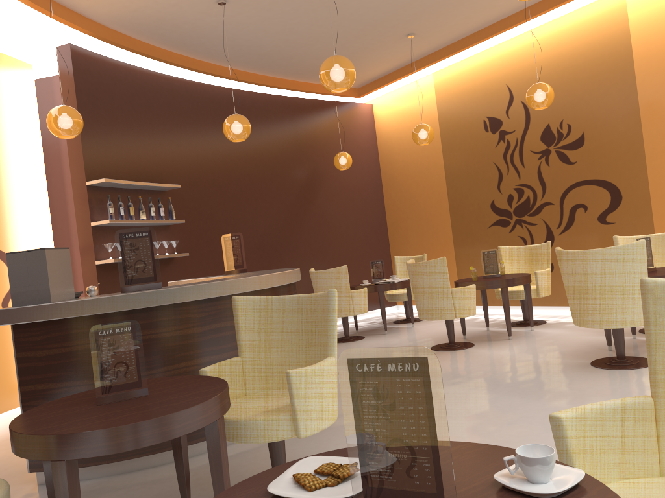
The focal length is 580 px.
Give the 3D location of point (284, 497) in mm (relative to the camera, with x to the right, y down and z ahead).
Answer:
(-106, 543, 1258)

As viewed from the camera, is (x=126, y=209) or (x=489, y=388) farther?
(x=126, y=209)

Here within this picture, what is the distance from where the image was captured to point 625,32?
6799mm

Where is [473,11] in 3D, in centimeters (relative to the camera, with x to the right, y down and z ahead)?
(177, -299, 723)

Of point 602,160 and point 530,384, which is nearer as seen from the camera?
point 530,384

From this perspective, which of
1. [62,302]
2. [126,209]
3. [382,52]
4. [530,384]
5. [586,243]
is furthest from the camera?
[382,52]

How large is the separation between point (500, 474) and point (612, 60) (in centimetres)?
706

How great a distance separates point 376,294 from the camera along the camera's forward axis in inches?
401

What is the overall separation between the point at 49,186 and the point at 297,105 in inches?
159

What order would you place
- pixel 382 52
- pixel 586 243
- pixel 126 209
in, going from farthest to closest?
pixel 382 52, pixel 586 243, pixel 126 209

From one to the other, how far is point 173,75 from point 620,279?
20.3 ft

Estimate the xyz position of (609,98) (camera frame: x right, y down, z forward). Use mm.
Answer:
(3379, -1834, 7025)

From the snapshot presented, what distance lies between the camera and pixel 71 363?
348 cm

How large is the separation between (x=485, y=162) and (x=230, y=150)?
3.78 m

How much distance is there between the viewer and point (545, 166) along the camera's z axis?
7.80 m

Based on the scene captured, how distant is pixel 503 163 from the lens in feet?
27.4

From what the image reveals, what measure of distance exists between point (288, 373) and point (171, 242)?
4936 millimetres

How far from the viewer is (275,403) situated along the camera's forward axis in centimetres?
296

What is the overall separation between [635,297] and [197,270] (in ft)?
17.3

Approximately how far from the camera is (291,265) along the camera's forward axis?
9.08 meters

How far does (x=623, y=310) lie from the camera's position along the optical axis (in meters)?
4.45

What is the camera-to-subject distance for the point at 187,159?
7761mm
